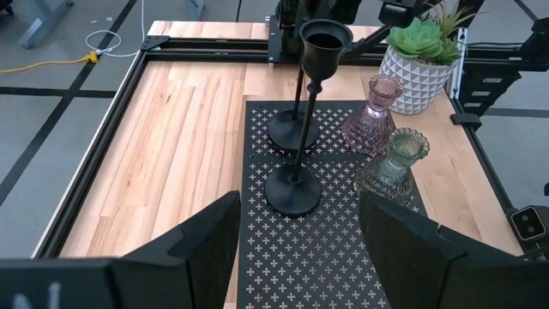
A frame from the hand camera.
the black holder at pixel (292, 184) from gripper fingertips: 22.0 cm.
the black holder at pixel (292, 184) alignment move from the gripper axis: 0.8 cm to the right / 8.6 cm down.
